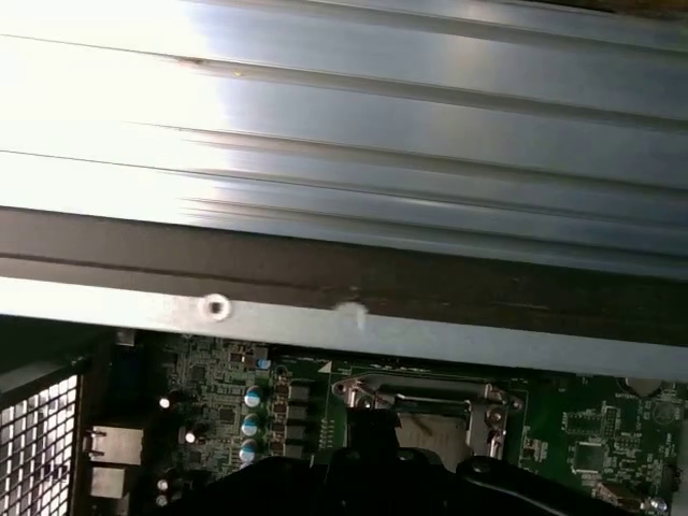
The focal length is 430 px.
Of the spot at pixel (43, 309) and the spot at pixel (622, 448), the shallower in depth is the spot at pixel (43, 309).
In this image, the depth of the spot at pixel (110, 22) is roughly 22.4 cm.
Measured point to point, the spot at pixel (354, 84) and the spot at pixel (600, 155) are 14.5 cm apart.
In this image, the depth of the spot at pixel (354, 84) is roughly 23.3 cm.
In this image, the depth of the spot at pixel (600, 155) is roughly 23.9 cm.
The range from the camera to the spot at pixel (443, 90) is 23.5 cm.
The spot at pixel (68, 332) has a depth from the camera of 13.4 cm.
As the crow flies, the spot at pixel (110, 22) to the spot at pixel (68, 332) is 18.0 cm.
